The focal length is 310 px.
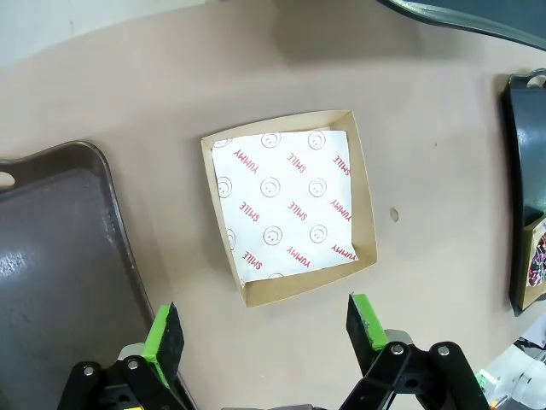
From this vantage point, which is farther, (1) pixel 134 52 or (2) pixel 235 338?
(2) pixel 235 338

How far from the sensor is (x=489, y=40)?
32.6 cm

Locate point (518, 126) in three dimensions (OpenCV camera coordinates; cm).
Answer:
(37.2, -12.4, 34.8)

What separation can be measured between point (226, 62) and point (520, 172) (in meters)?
0.404

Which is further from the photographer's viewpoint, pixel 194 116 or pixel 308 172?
pixel 308 172

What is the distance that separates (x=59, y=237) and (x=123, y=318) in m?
0.093

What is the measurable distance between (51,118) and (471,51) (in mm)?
494

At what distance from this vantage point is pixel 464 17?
17.3 centimetres

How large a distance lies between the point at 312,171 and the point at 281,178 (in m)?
0.031

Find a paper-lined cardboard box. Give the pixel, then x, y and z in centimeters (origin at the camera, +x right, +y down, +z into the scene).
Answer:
[290, 219], at (1.7, 0.9, 27.9)

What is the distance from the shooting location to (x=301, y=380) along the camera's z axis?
12.15 inches

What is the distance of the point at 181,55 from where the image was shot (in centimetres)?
23.8

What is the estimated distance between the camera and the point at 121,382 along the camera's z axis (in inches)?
3.17

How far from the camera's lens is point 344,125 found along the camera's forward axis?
0.261m

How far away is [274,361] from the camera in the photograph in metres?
0.296

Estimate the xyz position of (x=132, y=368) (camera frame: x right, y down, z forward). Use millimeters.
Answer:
(-45, 52, 84)

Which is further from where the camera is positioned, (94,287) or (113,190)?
(94,287)

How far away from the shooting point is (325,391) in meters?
0.319
